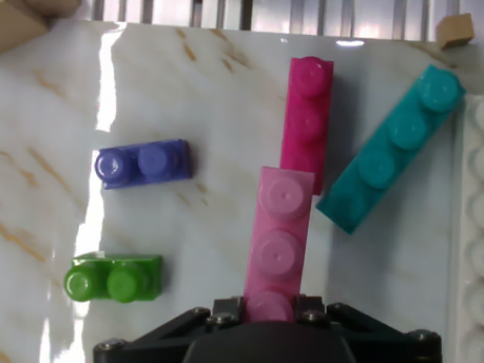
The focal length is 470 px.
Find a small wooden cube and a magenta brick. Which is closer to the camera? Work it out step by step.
Small wooden cube: at (453, 30), depth ≈ 34.4 cm
Magenta brick: at (307, 113), depth ≈ 31.2 cm
Depths: 31.2 < 34.4
Answer: magenta brick
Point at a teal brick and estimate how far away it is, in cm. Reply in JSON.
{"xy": [390, 146], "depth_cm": 31.9}
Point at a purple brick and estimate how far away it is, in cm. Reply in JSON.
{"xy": [142, 164], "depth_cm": 33.8}
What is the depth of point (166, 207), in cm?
37.4
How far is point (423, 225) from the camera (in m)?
0.361
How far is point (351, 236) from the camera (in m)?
0.364
